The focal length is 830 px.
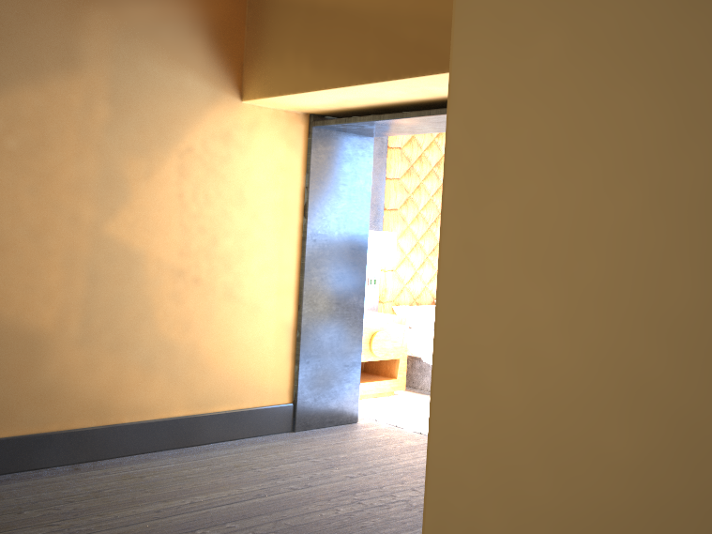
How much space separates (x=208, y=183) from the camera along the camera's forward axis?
5.25 m

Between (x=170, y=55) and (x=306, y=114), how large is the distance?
107cm

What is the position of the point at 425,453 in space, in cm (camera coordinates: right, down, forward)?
(45, 121, 539)

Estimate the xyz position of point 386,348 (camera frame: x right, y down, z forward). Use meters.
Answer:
(0.26, 0.69, 7.05)

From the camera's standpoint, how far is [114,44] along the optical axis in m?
4.78

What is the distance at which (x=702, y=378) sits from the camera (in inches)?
24.3

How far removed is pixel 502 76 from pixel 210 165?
4.63 m

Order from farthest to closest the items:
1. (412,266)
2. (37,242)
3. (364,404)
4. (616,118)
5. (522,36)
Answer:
(412,266), (364,404), (37,242), (522,36), (616,118)

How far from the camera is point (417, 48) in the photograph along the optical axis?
419cm

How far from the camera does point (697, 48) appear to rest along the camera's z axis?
62cm

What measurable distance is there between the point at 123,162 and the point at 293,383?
1.92 metres

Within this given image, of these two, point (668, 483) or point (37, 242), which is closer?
point (668, 483)

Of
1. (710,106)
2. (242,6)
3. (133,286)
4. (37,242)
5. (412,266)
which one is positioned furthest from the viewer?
(412,266)

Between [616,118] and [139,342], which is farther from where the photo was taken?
[139,342]

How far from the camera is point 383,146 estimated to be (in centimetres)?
779

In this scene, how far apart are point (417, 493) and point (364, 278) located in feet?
6.47

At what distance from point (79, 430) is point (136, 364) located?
485mm

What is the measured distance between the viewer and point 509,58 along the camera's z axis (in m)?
0.76

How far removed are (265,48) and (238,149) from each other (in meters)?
0.67

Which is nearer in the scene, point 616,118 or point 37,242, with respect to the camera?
point 616,118

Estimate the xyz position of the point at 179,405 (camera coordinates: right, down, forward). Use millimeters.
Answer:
(-1091, 860, 5220)

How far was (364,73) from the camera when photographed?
449 centimetres

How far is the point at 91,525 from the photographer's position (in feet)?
12.6
